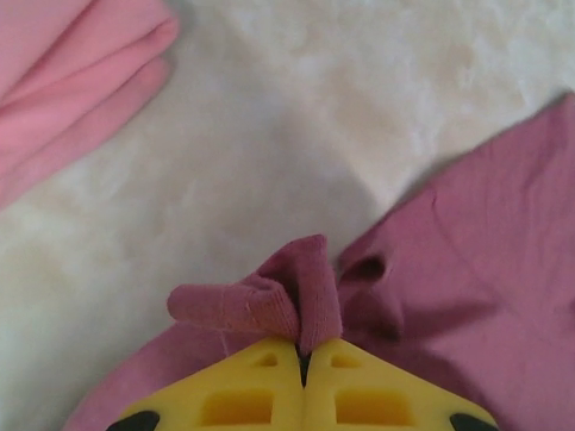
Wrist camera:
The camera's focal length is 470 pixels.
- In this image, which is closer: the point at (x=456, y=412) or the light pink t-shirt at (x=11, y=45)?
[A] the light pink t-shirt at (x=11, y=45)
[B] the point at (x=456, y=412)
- [B] the point at (x=456, y=412)
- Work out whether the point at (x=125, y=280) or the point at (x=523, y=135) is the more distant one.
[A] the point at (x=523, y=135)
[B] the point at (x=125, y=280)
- [A] the point at (x=523, y=135)
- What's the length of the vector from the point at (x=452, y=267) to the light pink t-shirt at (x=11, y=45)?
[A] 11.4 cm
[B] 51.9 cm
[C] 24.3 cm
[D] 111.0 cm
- [C] 24.3 cm
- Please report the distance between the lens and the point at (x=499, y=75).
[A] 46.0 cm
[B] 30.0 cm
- [B] 30.0 cm
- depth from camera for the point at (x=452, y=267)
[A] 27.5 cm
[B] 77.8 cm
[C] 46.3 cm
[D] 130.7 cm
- [A] 27.5 cm
